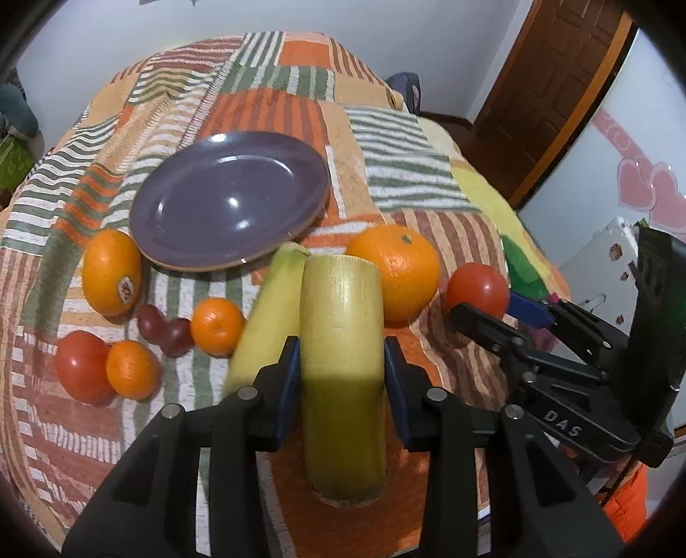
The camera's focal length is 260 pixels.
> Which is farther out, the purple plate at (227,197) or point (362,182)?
Point (362,182).
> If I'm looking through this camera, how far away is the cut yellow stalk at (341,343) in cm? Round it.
~10 cm.
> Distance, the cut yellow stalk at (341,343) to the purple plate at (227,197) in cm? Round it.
~19 cm.
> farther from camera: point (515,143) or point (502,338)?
Point (515,143).
